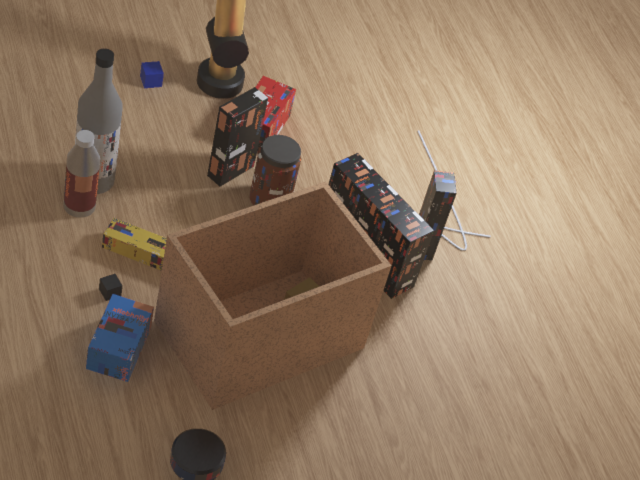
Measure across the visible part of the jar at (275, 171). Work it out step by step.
Physical size: about 7.5 cm
Endpoints: (255, 167), (296, 175)
Size in the image = sqrt((296 - 255)^2 + (175 - 167)^2) = 42 px
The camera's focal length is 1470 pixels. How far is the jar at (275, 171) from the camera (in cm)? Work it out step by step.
Distance = focal length * physical size / size in the image = 1470 * 7.5 / 42 = 262.5 cm
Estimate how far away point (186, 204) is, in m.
2.66
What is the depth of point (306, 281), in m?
2.51
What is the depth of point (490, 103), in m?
2.99
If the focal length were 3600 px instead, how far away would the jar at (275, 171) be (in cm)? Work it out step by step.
Distance = focal length * physical size / size in the image = 3600 * 7.5 / 42 = 642.9 cm
